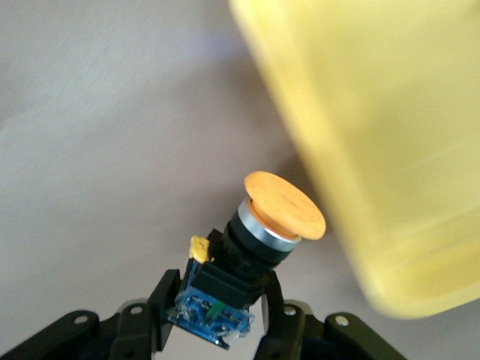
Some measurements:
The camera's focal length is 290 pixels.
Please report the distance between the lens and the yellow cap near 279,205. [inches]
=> 4.6 inches
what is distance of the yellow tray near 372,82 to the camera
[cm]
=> 17.1 centimeters
